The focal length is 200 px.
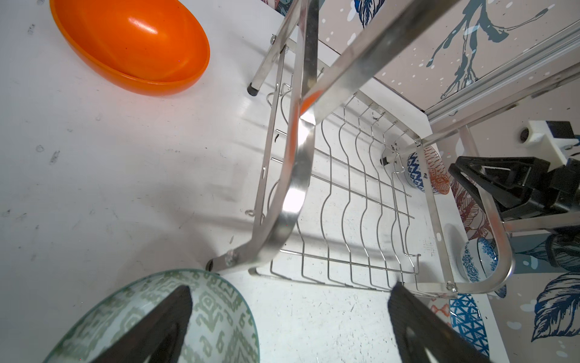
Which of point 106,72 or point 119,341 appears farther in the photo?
point 106,72

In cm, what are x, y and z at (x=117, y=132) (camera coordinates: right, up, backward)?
(-16.2, 3.9, -19.2)

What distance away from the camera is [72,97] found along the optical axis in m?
0.182

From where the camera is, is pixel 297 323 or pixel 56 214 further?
pixel 297 323

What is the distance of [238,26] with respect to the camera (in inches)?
13.17

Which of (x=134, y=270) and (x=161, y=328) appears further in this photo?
(x=134, y=270)

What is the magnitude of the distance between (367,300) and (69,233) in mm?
336

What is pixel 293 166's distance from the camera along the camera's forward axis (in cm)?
10.5

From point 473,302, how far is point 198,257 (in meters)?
0.456

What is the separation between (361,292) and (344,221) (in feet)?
0.310

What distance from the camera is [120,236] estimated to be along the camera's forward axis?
0.170m

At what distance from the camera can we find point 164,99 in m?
0.227

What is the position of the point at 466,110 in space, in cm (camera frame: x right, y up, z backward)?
(59.7, 20.9, -68.3)

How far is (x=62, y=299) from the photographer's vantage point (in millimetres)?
142

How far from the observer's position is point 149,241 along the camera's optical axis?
17.9 centimetres

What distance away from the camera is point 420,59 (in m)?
0.585

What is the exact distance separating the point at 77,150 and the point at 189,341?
6.86 inches

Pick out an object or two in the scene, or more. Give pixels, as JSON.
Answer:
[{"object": "grey-green patterned ceramic bowl", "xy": [213, 314]}]
